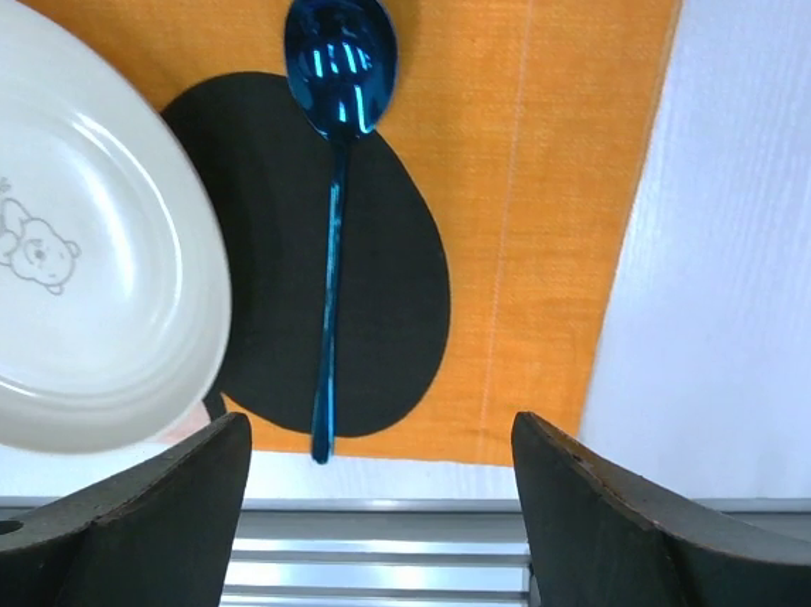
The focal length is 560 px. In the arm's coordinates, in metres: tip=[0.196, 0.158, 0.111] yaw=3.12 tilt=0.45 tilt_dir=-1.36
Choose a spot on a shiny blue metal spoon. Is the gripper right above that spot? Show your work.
Shiny blue metal spoon: pixel (331, 268)
Going straight down, the gripper lands at: (407, 294)
Gap right in the image ≈ -0.031 m
Gap up in the image ≈ 0.011 m
Image right, in the arm's axes = (cos(yaw), sin(yaw)) = (cos(3.12), sin(3.12)) = (-1.000, 0.022)
Image up, in the arm's axes = (-sin(yaw), cos(yaw)) = (-0.022, -1.000)
Move = gap right × image right + gap up × image up = -0.031 × (-1.000, 0.022) + 0.011 × (-0.022, -1.000) = (0.031, -0.012) m
New position = tip + move = (0.196, 0.158) + (0.031, -0.012) = (0.227, 0.146) m
Distance to move = √(0.031² + (-0.012)²) = 0.033 m
Lined up (within 0.02 m)? 0.033 ≥ 0.02, so no
